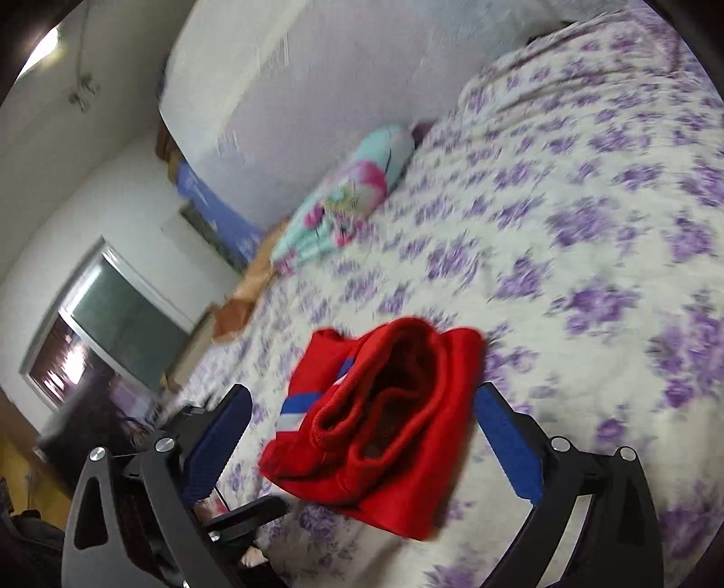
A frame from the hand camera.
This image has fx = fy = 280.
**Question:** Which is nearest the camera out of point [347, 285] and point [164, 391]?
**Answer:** Point [347, 285]

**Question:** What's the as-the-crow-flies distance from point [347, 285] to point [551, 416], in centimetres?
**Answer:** 37.6 cm

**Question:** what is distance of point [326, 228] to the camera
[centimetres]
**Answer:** 61.7 cm

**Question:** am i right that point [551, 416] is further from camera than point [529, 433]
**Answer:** Yes

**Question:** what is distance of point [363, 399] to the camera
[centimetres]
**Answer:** 16.5 cm

